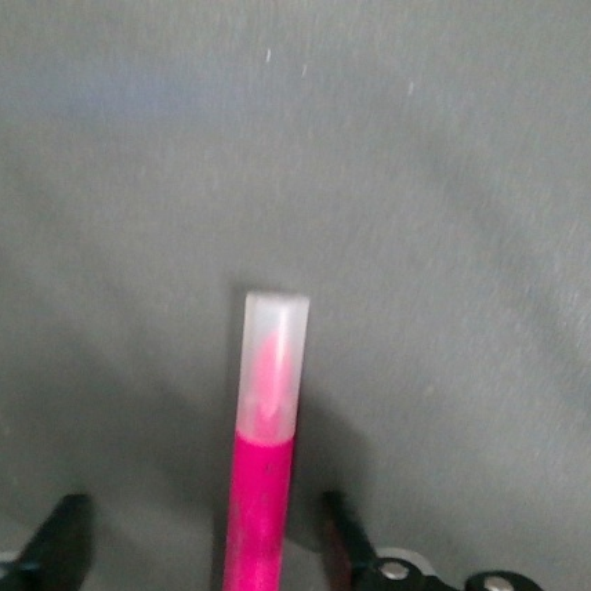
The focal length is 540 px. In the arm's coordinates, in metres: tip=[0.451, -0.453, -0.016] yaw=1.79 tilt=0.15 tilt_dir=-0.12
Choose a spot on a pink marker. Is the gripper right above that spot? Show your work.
Pink marker: at (276, 318)
Spot straight below the gripper: (205, 539)
Gap right in the image ≈ 0.022 m
Gap up in the image ≈ 0.073 m
Image right, in the arm's axes = (cos(yaw), sin(yaw)) = (cos(1.79), sin(1.79)) = (-0.217, 0.976)
Image up, in the arm's axes = (-sin(yaw), cos(yaw)) = (-0.976, -0.217)
Move = gap right * image right + gap up * image up = 0.022 * (-0.217, 0.976) + 0.073 * (-0.976, -0.217) = (-0.076, 0.006) m
New position = tip + move = (0.451, -0.453) + (-0.076, 0.006) = (0.375, -0.447) m
Distance to move = sqrt((-0.076)^2 + 0.006^2) = 0.076 m
Lined up (within 0.02 m)? 0.076 >= 0.02, so no
